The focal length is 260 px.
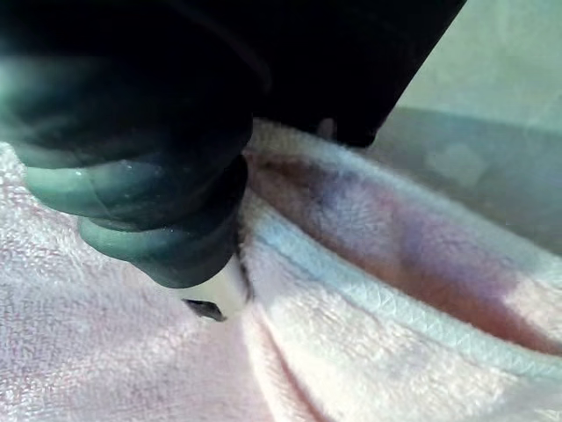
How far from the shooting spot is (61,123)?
0.042 meters

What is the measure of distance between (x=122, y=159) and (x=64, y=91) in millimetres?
14

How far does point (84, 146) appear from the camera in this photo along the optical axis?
46mm

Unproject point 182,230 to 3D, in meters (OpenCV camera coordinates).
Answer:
(-0.021, 0.002, 0.059)

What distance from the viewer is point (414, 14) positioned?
5.8cm

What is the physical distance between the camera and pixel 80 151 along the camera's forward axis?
4.7 centimetres

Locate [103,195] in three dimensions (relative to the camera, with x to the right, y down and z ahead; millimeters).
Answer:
(-35, -5, 54)

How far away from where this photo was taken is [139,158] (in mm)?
52

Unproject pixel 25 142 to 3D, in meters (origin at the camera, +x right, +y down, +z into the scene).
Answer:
(-0.043, -0.014, 0.046)

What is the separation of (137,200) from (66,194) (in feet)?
0.046

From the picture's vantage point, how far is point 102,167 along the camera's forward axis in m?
0.052

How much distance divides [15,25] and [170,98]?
21 mm

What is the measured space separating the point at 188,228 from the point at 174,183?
1.0cm

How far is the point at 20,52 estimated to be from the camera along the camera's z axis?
35mm

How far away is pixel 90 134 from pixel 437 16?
2.94 inches

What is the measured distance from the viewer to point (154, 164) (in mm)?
53

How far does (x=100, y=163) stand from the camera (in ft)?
0.167
